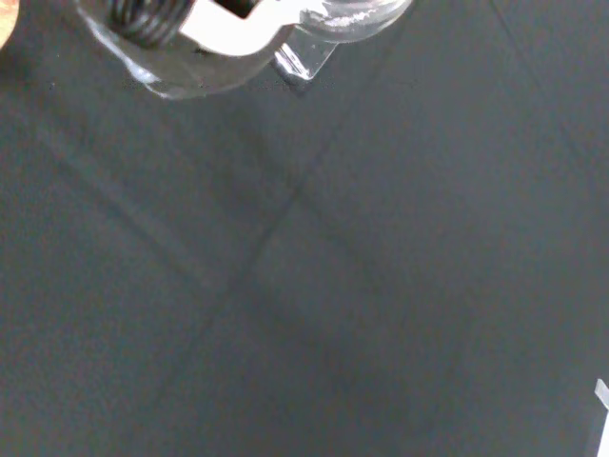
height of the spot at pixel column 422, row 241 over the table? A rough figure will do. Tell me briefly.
It's 0 inches up.
